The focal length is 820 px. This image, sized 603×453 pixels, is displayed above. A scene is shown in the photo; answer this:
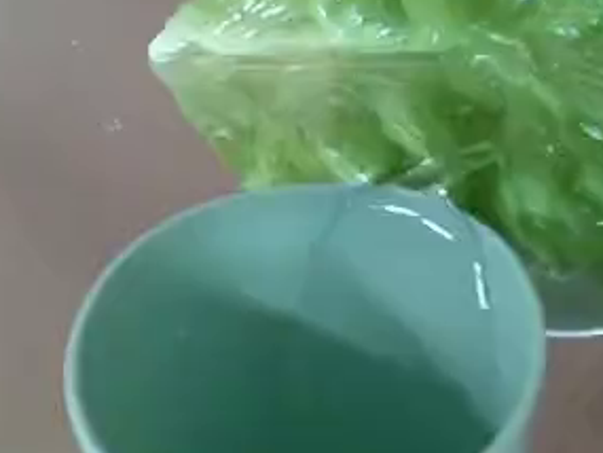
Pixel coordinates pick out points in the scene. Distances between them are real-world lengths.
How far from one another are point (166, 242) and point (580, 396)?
13.7 centimetres

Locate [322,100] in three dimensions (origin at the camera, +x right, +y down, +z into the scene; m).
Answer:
(0.006, -0.031, 0.204)

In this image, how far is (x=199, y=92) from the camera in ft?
0.737

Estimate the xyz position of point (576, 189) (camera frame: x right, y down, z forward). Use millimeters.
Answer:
(58, -8, 167)

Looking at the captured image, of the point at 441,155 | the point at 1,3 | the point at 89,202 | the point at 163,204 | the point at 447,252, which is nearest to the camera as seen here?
the point at 447,252

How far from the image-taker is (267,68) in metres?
0.209

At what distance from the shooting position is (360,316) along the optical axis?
6.03 inches

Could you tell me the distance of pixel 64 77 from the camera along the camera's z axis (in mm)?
367

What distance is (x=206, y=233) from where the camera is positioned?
0.475ft

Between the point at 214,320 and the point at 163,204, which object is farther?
the point at 163,204

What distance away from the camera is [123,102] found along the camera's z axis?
0.342m

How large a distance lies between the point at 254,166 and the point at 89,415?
111 mm

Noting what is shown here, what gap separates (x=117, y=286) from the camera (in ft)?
0.442

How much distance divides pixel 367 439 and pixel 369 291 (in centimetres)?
3.3

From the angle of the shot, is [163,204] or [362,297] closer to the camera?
[362,297]

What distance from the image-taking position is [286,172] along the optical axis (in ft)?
0.702

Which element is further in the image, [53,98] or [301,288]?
[53,98]

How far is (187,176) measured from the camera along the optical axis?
32.0 cm

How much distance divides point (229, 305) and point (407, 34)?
0.074 meters

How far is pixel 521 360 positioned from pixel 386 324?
0.036m

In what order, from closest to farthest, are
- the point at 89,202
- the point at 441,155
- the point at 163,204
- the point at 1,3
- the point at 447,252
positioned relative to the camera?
the point at 447,252 → the point at 441,155 → the point at 163,204 → the point at 89,202 → the point at 1,3

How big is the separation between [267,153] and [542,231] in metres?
0.077

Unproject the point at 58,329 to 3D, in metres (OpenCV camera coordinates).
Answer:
(-0.110, 0.047, 0.387)
